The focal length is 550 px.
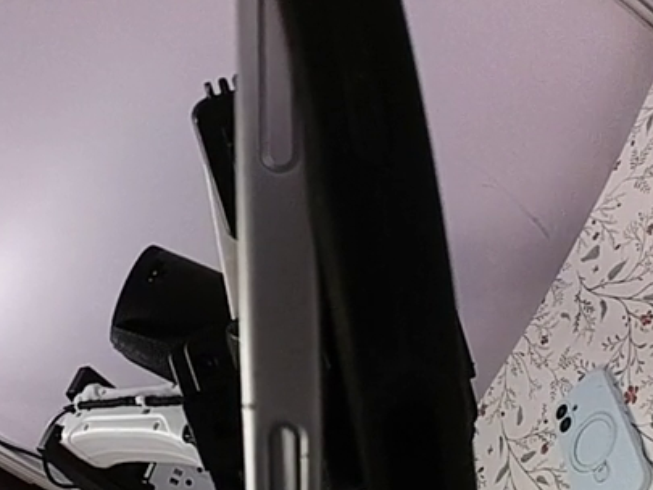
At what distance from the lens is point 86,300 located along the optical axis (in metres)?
0.684

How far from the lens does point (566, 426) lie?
476mm

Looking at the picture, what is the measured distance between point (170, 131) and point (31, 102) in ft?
0.642

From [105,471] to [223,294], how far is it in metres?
0.294

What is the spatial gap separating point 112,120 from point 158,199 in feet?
0.388

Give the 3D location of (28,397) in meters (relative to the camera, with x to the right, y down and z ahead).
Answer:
(-0.439, 0.220, 0.705)

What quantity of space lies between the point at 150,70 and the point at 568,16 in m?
0.554

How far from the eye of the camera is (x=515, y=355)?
0.653 meters

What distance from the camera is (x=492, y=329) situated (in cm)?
73.3

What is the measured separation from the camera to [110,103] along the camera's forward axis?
0.639 metres

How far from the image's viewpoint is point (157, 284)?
0.825 feet

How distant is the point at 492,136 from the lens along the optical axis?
685 millimetres

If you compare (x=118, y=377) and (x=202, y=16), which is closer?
(x=202, y=16)

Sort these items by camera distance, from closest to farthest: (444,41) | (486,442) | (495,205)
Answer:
(486,442)
(444,41)
(495,205)

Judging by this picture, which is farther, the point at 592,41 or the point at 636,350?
the point at 592,41

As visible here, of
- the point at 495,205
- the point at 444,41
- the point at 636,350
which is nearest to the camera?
the point at 636,350

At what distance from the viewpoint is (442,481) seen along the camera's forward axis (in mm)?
53

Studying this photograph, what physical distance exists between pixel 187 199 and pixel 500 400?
18.03 inches

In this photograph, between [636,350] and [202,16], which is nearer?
[636,350]

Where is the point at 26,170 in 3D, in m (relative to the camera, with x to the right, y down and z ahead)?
(-0.391, -0.105, 0.645)

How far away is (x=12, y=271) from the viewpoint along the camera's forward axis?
66.9 cm

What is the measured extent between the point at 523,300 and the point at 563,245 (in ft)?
0.312

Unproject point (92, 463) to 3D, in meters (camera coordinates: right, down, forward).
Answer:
(-0.203, 0.189, 0.422)
